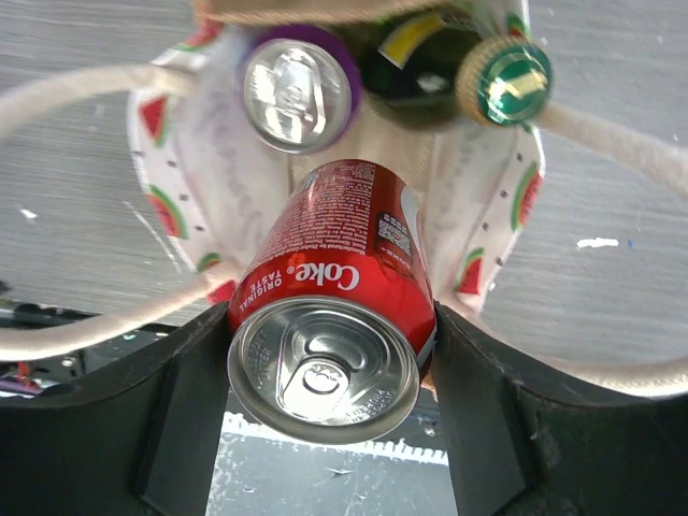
Q: How far away from the viewer does pixel 67,137 sit? Report lengths in mm. Answer in JSON.
A: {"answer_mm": 345}
Q: What's the depth of the green bottle seen at 503,81 in this frame? Report lengths in mm. Answer in JSON.
A: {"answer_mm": 129}
Q: If I'm looking through this camera, how far away is the red Coke can seen at 333,323? Report lengths in mm. Answer in JSON.
A: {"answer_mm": 109}
Q: Range to the purple can seen at 298,88? Report lengths in mm. Answer in JSON.
A: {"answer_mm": 205}
Q: If you measured straight from the red Coke can seen at 333,323 to pixel 30,355 with a ruler, what would you get? Report lengths in mm. Answer in JSON.
A: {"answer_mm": 119}
